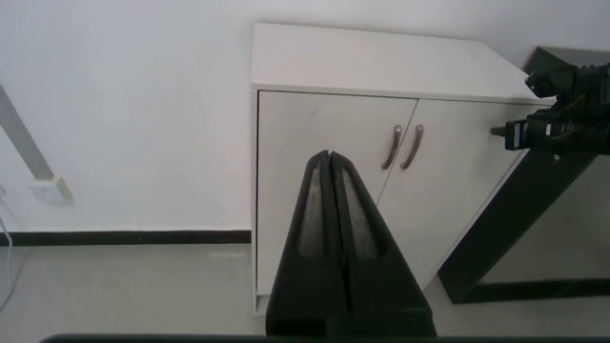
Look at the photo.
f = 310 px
[request] Which one is closer to the lens, the spot at <239, 32> or the spot at <414, 163>, in this image?
[reply] The spot at <414, 163>.
[request] i need the depth for the spot at <172, 144>
[reply] About 77.3 cm.
[request] Between the spot at <594, 165> and the spot at <588, 86>, which is further from where the shot was taken?
[reply] The spot at <594, 165>.
[request] 80 cm: is the spot at <365, 62> farther than that from the camera? (Y/N)
[reply] N.
[request] Give the depth of the spot at <272, 44> relative to the camera.
[reply] About 50.8 cm.
